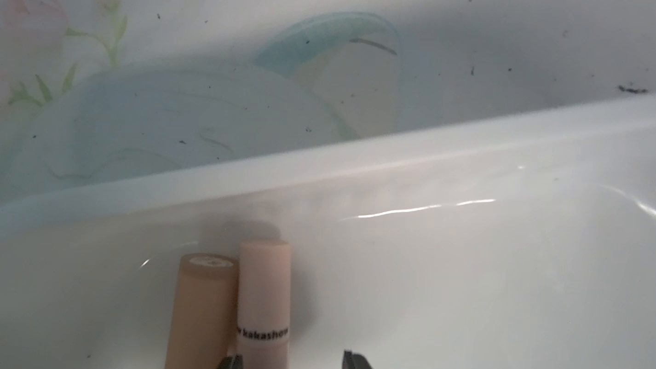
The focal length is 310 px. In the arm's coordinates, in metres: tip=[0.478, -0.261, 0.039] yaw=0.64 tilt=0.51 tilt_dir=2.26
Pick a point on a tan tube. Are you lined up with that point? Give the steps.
Tan tube: at (202, 320)
Going straight down, the gripper lands at: (293, 344)
Offset right in the picture ≈ -0.030 m
Offset up in the picture ≈ 0.008 m
Picture right, in the arm's axes = (cos(yaw), sin(yaw)) = (cos(0.64), sin(0.64)) = (0.802, 0.597)
Picture up, in the arm's axes = (-sin(yaw), cos(yaw)) = (-0.597, 0.802)
Move = offset right × picture right + offset up × picture up = -0.030 × (0.802, 0.597) + 0.008 × (-0.597, 0.802) = (-0.029, -0.011) m
New position = tip + move = (0.478, -0.261) + (-0.029, -0.011) = (0.449, -0.272) m
Distance to move = √((-0.029)² + (-0.011)²) = 0.031 m
Lined up (within 0.02 m)? 0.031 ≥ 0.02, so no
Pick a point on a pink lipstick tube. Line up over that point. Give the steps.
Pink lipstick tube: at (264, 300)
Going straight down, the gripper lands at: (293, 344)
Offset right in the picture ≈ -0.009 m
Offset up in the picture ≈ 0.014 m
Picture right, in the arm's axes = (cos(yaw), sin(yaw)) = (cos(0.64), sin(0.64)) = (0.802, 0.597)
Picture up, in the arm's axes = (-sin(yaw), cos(yaw)) = (-0.597, 0.802)
Move = offset right × picture right + offset up × picture up = -0.009 × (0.802, 0.597) + 0.014 × (-0.597, 0.802) = (-0.016, 0.006) m
New position = tip + move = (0.478, -0.261) + (-0.016, 0.006) = (0.462, -0.255) m
Distance to move = √((-0.016)² + 0.006²) = 0.017 m
Lined up to begin with (within 0.02 m)? 0.017 < 0.02, so yes
